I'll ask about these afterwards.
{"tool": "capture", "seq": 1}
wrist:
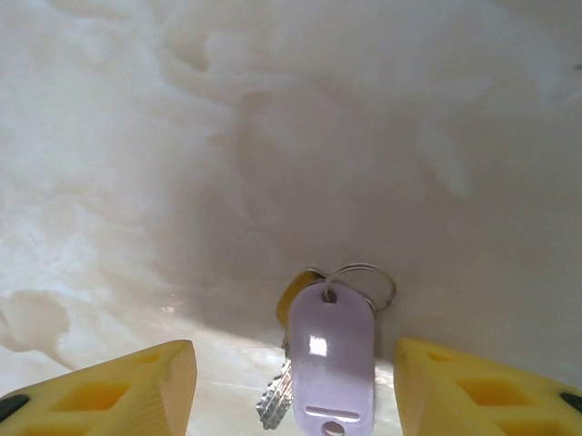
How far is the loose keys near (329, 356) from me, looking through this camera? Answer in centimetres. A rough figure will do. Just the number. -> 9
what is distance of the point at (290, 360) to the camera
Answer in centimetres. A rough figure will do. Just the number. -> 10
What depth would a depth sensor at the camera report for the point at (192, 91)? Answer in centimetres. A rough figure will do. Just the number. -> 9
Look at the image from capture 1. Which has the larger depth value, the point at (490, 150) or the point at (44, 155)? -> point at (44, 155)
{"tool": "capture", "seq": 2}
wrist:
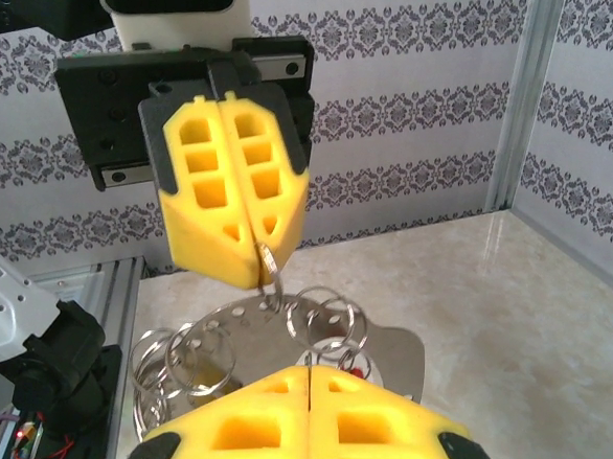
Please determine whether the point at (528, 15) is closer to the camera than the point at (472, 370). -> No
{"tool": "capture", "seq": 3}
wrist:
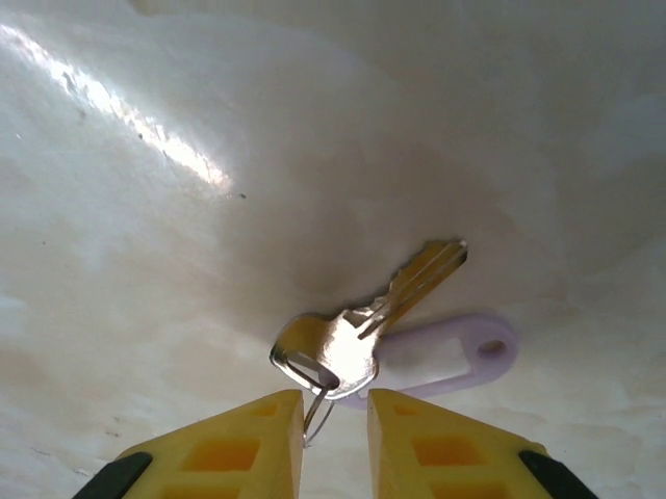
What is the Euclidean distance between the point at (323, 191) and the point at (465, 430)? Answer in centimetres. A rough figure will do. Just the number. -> 5
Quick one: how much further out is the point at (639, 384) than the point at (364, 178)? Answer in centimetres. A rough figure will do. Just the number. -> 3
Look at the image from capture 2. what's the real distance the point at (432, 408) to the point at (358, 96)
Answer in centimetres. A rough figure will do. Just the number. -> 49
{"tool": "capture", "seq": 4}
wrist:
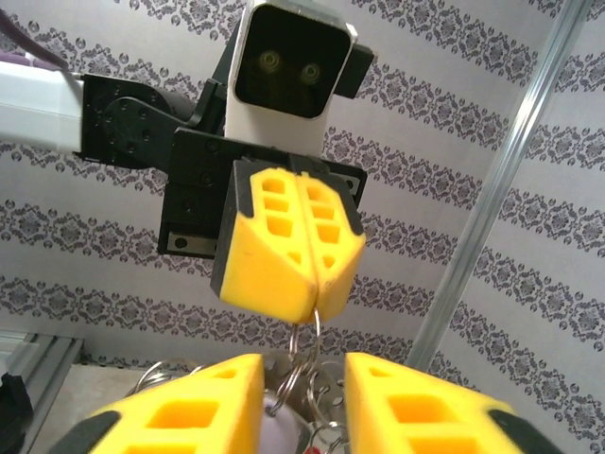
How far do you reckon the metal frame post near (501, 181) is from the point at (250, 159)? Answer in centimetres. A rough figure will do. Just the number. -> 77
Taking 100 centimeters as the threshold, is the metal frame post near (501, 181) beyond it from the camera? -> No
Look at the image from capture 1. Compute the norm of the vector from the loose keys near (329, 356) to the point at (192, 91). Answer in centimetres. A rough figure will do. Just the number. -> 8
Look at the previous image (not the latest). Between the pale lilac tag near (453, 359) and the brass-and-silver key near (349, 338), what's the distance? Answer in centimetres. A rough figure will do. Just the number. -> 3
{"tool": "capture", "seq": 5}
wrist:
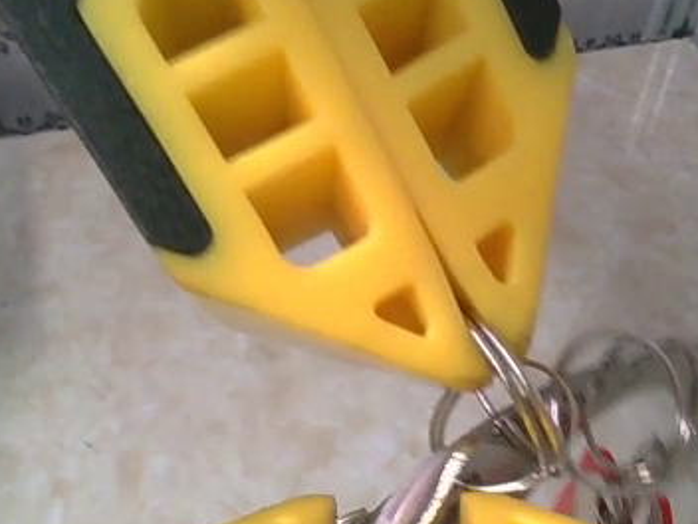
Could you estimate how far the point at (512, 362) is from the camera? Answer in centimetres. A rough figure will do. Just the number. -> 9
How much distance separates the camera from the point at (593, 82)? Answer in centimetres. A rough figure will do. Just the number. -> 74
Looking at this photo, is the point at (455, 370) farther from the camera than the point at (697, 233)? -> No
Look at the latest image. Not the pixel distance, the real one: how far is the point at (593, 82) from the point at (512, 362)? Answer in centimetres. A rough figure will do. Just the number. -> 71
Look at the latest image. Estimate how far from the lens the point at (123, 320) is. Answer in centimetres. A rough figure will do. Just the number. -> 54
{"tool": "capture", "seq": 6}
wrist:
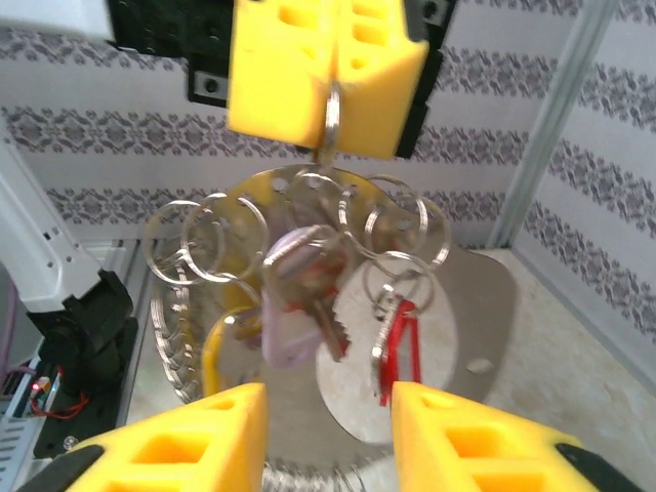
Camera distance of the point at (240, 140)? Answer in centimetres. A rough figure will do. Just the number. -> 68
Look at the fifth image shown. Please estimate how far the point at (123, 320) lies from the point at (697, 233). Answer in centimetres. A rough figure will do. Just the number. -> 44
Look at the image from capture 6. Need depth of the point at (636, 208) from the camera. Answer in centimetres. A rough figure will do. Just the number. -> 64
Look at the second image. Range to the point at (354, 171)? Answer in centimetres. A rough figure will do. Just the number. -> 77
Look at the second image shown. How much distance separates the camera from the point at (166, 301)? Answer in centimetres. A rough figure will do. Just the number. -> 64
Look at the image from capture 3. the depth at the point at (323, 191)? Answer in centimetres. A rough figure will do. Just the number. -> 7
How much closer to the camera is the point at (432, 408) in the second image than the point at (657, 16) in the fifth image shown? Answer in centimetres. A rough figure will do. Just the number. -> 38
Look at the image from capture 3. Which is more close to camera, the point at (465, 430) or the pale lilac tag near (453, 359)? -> point at (465, 430)
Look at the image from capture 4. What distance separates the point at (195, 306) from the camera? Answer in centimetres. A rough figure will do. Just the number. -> 72
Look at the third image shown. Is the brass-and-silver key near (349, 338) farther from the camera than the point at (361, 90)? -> Yes
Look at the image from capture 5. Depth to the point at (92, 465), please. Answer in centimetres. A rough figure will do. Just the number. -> 46
